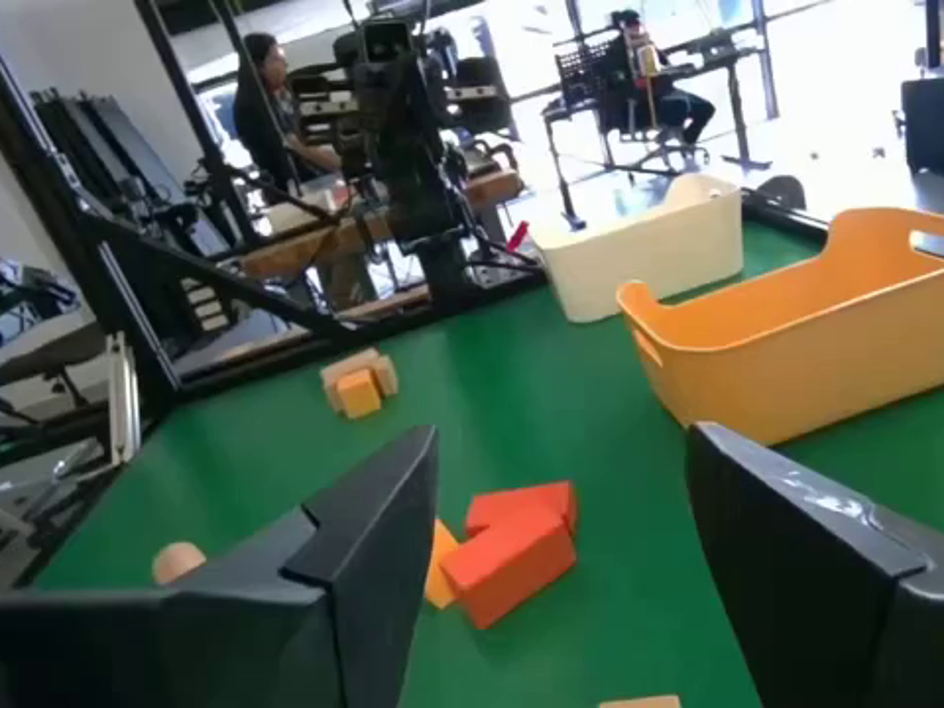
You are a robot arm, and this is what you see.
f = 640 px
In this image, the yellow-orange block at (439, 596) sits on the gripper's left.
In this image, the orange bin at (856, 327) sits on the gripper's right.
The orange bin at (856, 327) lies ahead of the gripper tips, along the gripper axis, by 21.2 cm.
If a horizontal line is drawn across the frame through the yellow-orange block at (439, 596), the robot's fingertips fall above it.
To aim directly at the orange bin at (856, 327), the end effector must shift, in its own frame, down.
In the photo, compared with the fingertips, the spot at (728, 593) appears lower.
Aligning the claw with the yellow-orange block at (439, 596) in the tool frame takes 5.1 cm left and 17.8 cm down.
